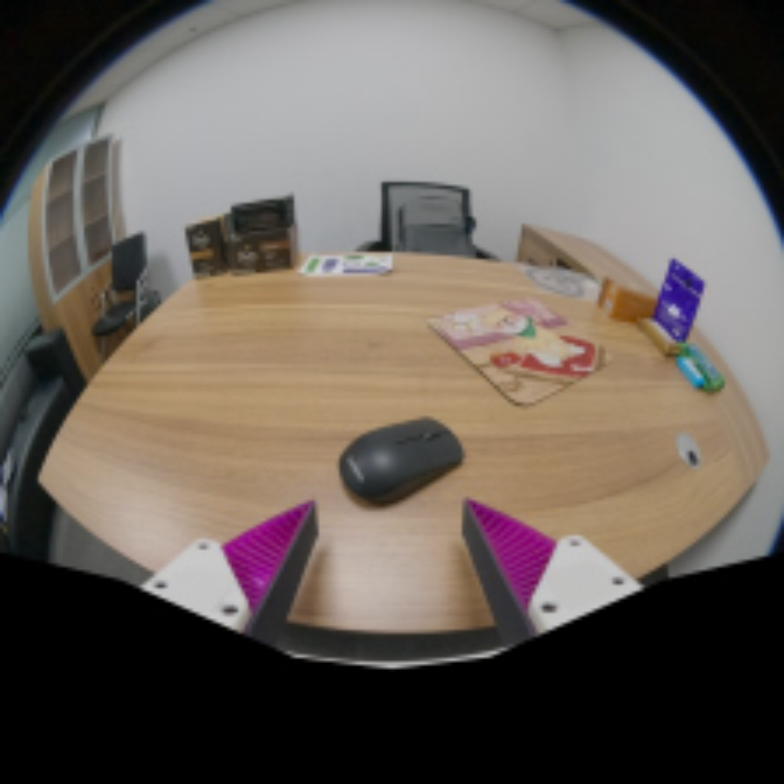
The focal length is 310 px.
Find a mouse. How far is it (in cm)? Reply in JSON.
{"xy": [386, 463], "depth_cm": 22.9}
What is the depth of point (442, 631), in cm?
16.1
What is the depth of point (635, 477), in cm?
24.6
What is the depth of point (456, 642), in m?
0.679
